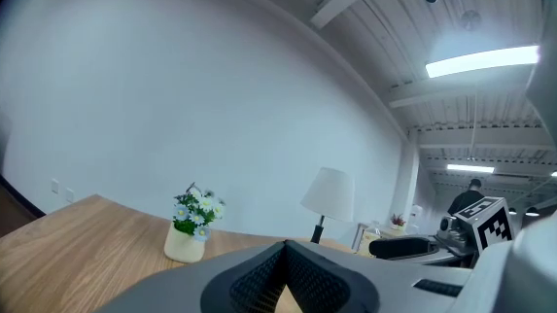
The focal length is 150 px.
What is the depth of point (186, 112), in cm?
75.1
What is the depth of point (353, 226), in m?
1.504
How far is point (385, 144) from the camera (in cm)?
174.2
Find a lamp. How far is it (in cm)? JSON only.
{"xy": [329, 196], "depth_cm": 40.5}
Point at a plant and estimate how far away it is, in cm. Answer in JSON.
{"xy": [196, 208], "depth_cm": 23.2}
